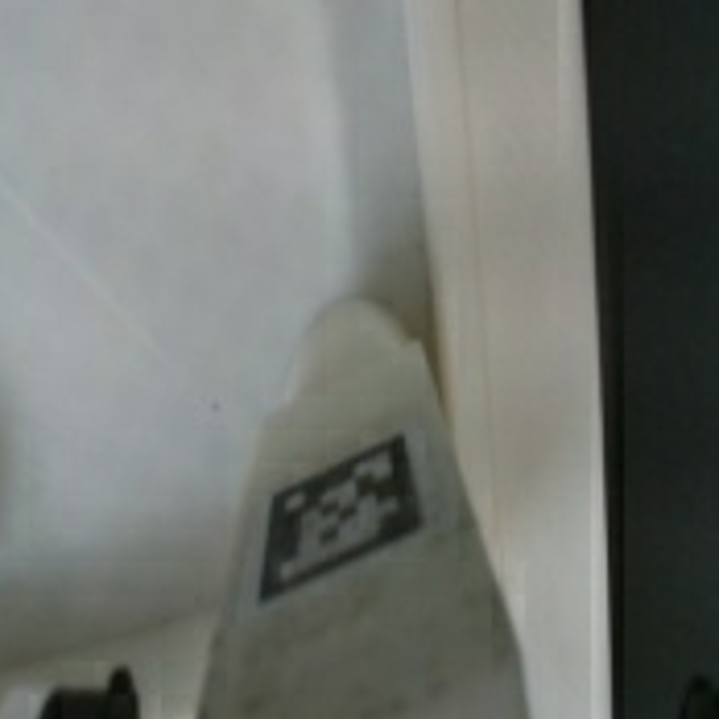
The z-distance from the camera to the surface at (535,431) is 4.8 inches.
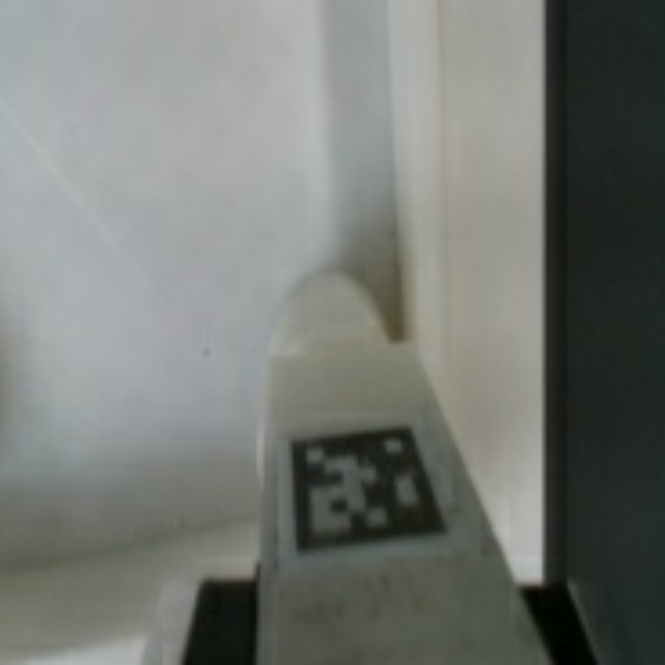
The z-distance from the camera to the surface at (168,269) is 5.5 inches.
